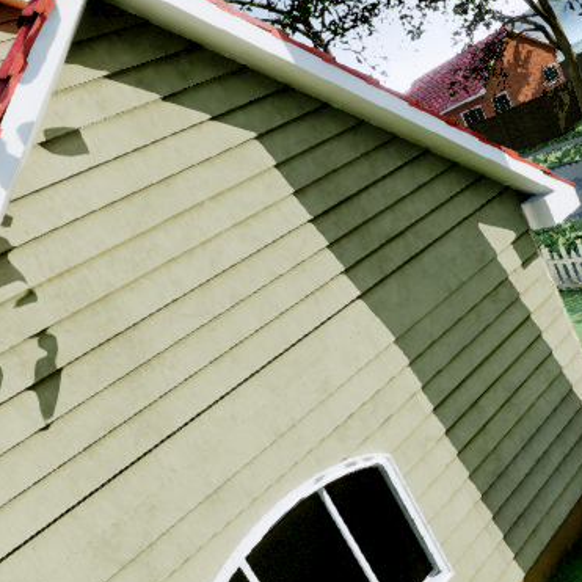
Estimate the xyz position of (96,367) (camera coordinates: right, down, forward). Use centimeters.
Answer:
(-120, 47, 326)

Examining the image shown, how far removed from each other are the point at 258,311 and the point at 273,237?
22.4 inches

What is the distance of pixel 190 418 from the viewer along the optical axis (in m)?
3.50

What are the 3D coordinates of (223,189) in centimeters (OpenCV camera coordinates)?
(-48, -75, 364)

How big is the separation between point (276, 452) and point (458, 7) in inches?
1631

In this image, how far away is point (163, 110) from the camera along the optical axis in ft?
11.4

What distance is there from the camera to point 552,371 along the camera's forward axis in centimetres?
516

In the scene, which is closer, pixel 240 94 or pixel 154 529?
pixel 154 529

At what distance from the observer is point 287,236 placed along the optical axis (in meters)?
3.88

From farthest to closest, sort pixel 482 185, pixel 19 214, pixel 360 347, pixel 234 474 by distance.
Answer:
pixel 482 185 → pixel 360 347 → pixel 234 474 → pixel 19 214

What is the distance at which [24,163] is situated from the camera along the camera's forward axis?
10.2ft

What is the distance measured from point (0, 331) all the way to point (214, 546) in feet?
6.41

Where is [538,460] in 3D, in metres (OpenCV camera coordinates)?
(2.52, 1.71, 5.02)

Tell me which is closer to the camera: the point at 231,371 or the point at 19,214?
the point at 19,214

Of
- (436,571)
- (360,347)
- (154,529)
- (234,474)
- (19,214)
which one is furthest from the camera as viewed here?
(436,571)

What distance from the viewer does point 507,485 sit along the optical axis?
479cm

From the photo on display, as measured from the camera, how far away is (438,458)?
4427 millimetres

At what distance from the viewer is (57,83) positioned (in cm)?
319

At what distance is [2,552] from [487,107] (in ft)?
125

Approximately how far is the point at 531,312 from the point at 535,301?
0.47 feet

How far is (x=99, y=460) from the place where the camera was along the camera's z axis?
3257 millimetres

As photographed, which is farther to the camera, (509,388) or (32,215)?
(509,388)

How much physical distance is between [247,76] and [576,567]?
558 centimetres
